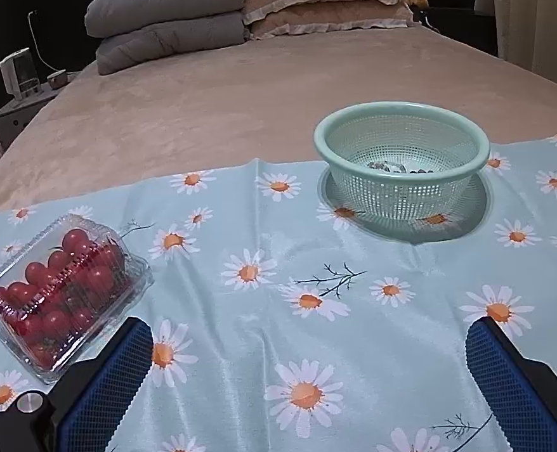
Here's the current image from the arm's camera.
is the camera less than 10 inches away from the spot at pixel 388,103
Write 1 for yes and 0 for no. 0
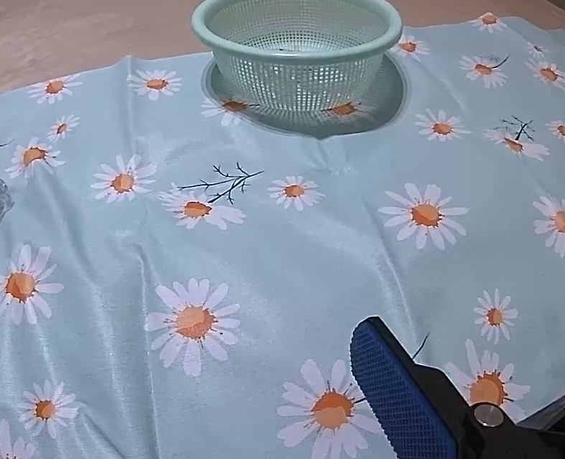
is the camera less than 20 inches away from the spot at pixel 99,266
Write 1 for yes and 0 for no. 1
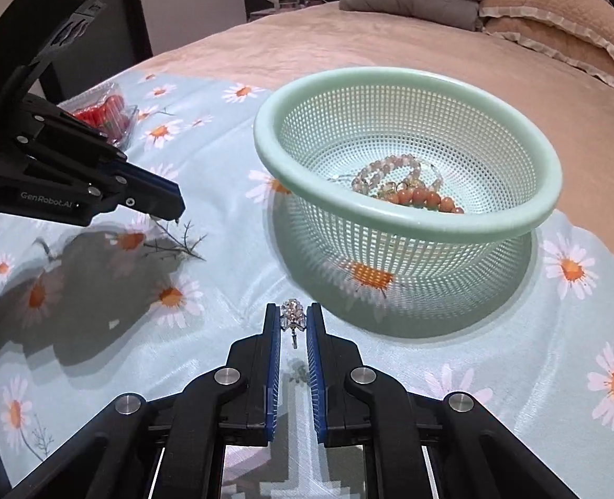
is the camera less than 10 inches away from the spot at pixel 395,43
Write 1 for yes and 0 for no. 0
